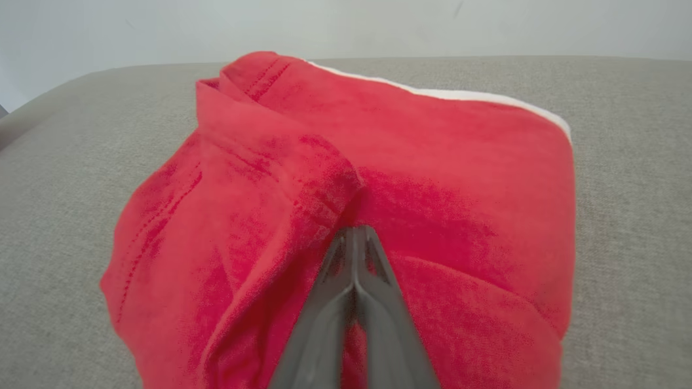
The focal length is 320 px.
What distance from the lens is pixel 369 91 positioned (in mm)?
163

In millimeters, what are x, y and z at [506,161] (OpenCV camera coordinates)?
(63, -13, 123)

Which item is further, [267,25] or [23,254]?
[267,25]

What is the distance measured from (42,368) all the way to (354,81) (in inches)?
7.91

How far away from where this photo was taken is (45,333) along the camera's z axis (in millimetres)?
154

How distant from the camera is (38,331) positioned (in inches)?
6.10

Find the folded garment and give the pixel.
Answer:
(445, 183)

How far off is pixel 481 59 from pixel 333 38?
27.6cm

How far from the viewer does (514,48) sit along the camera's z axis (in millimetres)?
421

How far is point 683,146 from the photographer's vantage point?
0.512ft

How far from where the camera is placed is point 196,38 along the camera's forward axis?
589 millimetres

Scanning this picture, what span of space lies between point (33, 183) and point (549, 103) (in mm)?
381

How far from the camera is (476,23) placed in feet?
1.387

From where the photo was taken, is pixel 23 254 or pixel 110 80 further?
pixel 110 80

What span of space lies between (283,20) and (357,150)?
462mm

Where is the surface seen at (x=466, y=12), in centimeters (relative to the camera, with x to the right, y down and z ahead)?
(15.5, -23.2, 41.9)

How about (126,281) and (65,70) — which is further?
(65,70)

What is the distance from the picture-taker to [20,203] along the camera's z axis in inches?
9.34
